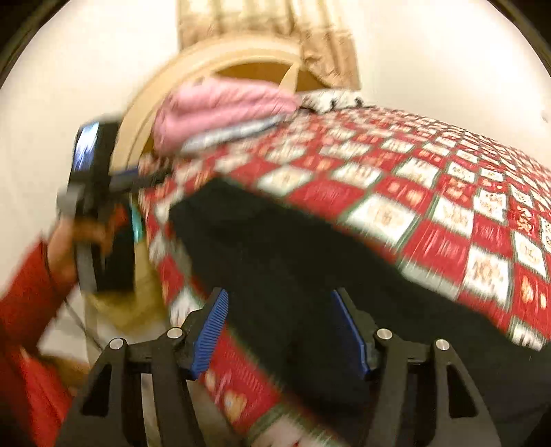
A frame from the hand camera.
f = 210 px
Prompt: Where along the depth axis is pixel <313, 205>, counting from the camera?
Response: 297mm, roughly.

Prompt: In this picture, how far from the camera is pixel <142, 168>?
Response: Its depth is about 701mm.

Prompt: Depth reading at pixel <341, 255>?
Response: Close to 215mm.

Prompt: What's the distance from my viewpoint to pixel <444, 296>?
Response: Pixel <444, 296> sits about 155mm away.

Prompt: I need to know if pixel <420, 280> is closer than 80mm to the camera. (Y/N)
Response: N.

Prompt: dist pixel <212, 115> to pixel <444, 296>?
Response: About 747mm, straight-line.

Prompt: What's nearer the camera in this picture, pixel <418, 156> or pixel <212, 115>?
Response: Pixel <418, 156> is nearer the lens.

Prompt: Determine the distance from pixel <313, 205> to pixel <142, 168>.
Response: They're about 758mm apart.

